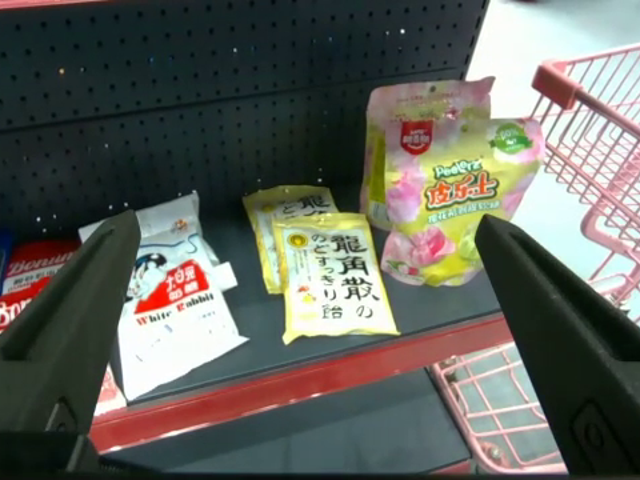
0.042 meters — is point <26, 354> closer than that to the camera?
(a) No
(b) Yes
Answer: (a)
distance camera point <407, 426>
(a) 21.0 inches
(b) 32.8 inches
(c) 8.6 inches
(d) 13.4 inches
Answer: (b)
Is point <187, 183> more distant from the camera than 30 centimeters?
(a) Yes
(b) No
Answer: (a)
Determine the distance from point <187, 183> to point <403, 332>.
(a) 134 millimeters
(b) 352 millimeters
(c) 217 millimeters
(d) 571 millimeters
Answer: (b)
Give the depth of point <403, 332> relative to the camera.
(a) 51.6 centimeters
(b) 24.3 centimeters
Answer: (a)
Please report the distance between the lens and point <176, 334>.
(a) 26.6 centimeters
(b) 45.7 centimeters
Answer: (b)
